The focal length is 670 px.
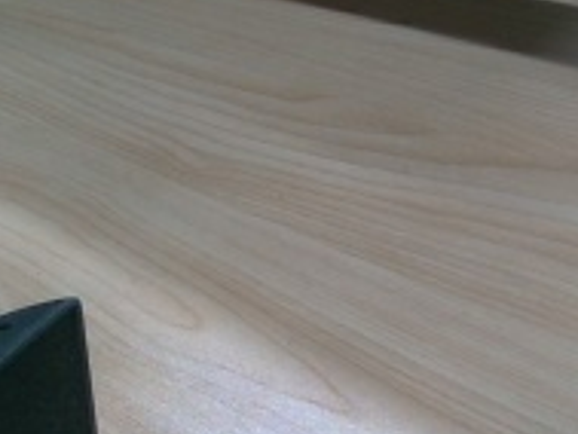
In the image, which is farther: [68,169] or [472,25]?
[472,25]

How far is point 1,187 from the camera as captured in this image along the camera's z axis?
11.92 inches

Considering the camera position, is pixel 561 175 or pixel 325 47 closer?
pixel 561 175

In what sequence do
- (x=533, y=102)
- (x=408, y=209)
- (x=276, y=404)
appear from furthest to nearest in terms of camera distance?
(x=533, y=102)
(x=408, y=209)
(x=276, y=404)

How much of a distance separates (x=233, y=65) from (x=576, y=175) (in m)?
0.206

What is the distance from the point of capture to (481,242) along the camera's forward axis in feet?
0.833

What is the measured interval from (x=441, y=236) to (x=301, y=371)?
87 millimetres

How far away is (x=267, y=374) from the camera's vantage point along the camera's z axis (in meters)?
0.204

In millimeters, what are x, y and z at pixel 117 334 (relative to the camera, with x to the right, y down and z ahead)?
(-56, 39, 223)

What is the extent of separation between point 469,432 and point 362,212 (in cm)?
11.4

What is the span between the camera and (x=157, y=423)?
0.628ft

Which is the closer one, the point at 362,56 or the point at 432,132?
the point at 432,132

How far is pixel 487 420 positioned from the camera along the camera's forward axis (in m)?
0.185

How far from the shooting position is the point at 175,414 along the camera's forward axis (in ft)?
0.636

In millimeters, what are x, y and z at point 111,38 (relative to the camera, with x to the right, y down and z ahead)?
(-110, -112, 443)

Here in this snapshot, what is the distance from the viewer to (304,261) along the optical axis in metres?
0.250

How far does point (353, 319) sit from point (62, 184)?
15.2cm

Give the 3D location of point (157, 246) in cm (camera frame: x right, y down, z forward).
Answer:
(-5.0, 1.2, 26.2)

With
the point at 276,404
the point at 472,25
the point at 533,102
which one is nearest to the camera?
the point at 276,404

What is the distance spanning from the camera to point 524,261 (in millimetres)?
243

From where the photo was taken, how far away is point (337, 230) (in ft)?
0.868

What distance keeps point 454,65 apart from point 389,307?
213 mm

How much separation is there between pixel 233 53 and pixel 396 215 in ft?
0.621
